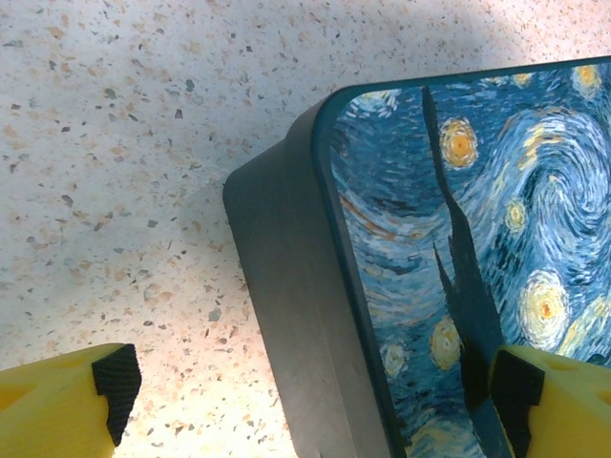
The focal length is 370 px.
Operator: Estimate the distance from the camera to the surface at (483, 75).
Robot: Roughly 0.098 meters from the viewpoint.
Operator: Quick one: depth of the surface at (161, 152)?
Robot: 0.129 meters.
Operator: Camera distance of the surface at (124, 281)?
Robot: 0.121 meters.
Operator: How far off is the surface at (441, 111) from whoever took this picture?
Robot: Estimated at 0.091 meters.
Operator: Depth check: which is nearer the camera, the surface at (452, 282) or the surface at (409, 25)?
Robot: The surface at (452, 282) is in front.
